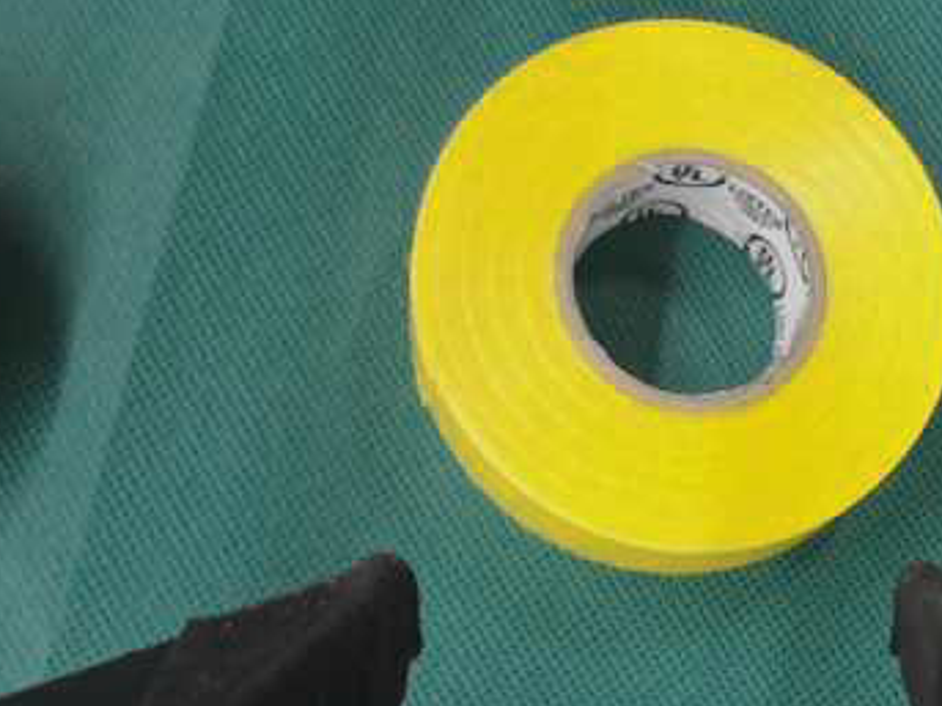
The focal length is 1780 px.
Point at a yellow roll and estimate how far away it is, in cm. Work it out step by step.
Position in the image: (514, 383)
Endpoints: (685, 20), (685, 572)
Size in the image = 572 - 20 = 552 px
Physical size ≈ 7.5 cm
Depth = focal length × physical size / size in the image = 1780 × 7.5 / 552 = 24.2 cm
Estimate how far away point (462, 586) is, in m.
0.24
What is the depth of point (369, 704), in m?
0.14
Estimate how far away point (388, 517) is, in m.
0.24
